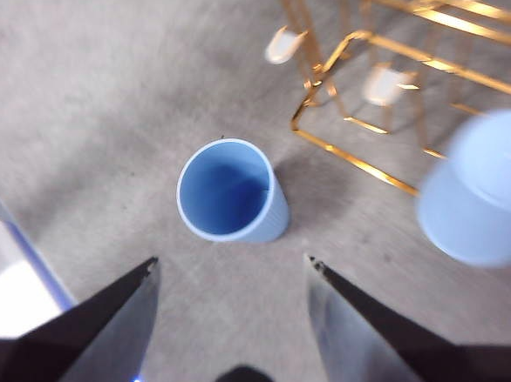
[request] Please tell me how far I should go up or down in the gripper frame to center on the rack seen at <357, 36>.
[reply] Up: 7.4 centimetres.
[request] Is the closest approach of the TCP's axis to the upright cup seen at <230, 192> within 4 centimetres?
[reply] No.
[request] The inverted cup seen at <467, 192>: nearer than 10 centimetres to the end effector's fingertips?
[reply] No.
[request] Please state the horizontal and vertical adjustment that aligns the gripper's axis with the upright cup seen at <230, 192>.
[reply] Left: 0.9 centimetres; down: 6.9 centimetres.
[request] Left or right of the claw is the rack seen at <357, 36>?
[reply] Right.
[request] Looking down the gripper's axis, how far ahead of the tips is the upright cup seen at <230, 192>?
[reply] 25.4 centimetres.
